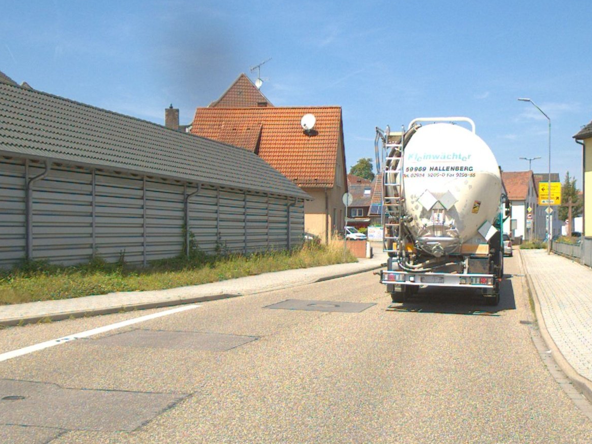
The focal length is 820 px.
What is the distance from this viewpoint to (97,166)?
20.4 m

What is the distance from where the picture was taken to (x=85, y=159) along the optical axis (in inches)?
798

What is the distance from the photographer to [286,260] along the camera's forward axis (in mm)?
32332

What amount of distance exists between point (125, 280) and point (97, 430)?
45.5ft

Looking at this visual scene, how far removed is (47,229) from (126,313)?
4.69m

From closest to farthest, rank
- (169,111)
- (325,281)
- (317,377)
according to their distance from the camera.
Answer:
1. (317,377)
2. (325,281)
3. (169,111)

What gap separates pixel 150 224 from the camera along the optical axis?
23.9m

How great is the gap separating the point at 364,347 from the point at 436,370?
2.07 m

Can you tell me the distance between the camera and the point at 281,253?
33707 millimetres

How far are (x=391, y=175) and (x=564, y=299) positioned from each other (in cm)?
551

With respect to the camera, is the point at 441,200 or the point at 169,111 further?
the point at 169,111

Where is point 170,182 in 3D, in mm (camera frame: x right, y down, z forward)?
(-3786, -1140, 25318)

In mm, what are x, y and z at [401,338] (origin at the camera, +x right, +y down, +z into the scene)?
(1650, 1732, 12804)

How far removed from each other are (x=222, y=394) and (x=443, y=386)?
237cm

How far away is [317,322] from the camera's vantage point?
48.7 feet

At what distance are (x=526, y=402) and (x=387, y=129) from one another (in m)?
9.94

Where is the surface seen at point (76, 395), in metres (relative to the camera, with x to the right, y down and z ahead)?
(-2.08, 1.58, 8.01)

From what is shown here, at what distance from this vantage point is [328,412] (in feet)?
23.9

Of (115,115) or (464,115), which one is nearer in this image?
(464,115)

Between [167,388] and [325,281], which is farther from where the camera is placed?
[325,281]

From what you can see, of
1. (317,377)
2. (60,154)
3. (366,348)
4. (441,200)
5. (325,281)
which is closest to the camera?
(317,377)

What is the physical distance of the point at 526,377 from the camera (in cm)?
926

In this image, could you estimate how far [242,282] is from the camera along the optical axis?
83.0 feet
